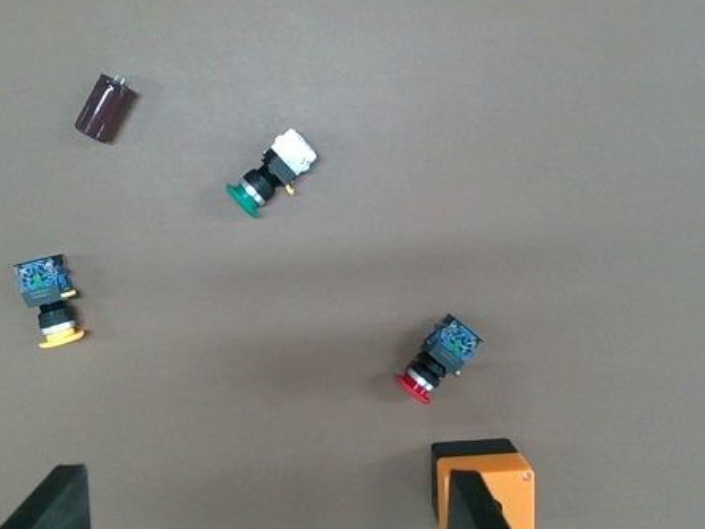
How far must the arm move sideways so the gripper is aligned with the orange box at 514,491 (cm)?
=> Right: 18.7 centimeters
Which way, and how far, should the hand shift sideways to be centered on the orange-yellow capped button at 49,302 (cm)?
=> Left: 21.4 centimeters
How far in front of the end effector tip, along its axis, is the orange-yellow capped button at 49,302 (cm)?
=> 36.7 centimeters
Would a 20 centimeters advance of the TCP along its approach vector fall short of the orange box at 514,491? Write 1 for yes and 0 for no.
=> 1
